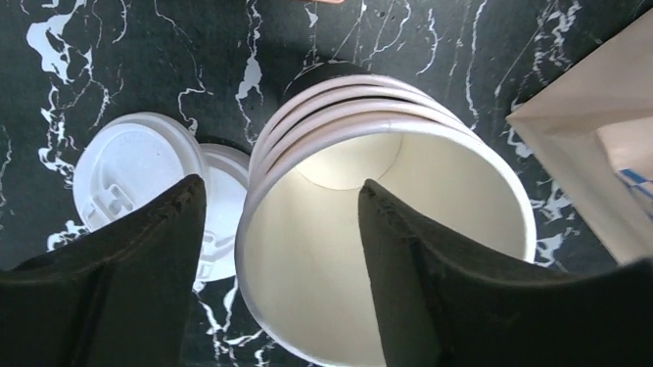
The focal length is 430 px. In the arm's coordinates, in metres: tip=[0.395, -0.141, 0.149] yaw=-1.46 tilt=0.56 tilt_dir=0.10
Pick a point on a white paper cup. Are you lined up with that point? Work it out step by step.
White paper cup: at (299, 252)
Spot straight below the gripper: (281, 100)
Offset right in the image ≈ 0.007 m
Offset up in the image ≈ -0.032 m
Image right, in the arm's axes = (cos(yaw), sin(yaw)) = (cos(-1.46), sin(-1.46)) = (0.111, -0.994)
Image up, in the arm's axes = (-sin(yaw), cos(yaw)) = (0.994, 0.111)
Move = offset right * image right + offset up * image up = 0.007 * (0.111, -0.994) + (-0.032) * (0.994, 0.111) = (-0.031, -0.011) m
Target = tip + move = (0.395, -0.141) + (-0.031, -0.011) = (0.364, -0.152) m
Length of the move = sqrt((-0.031)^2 + (-0.011)^2) = 0.033 m
Lined up (within 0.02 m)? 0.033 >= 0.02, so no
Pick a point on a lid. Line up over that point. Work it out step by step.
Lid: at (226, 183)
Spot straight below the gripper: (281, 100)
Offset right in the image ≈ -0.034 m
Offset up in the image ≈ -0.045 m
Image right, in the arm's axes = (cos(yaw), sin(yaw)) = (cos(-1.46), sin(-1.46)) = (0.111, -0.994)
Image up, in the arm's axes = (-sin(yaw), cos(yaw)) = (0.994, 0.111)
Move = offset right * image right + offset up * image up = -0.034 * (0.111, -0.994) + (-0.045) * (0.994, 0.111) = (-0.049, 0.029) m
Target = tip + move = (0.395, -0.141) + (-0.049, 0.029) = (0.346, -0.112) m
Length of the move = sqrt((-0.049)^2 + 0.029^2) = 0.057 m
Already lined up (within 0.02 m)? 0.057 >= 0.02, so no
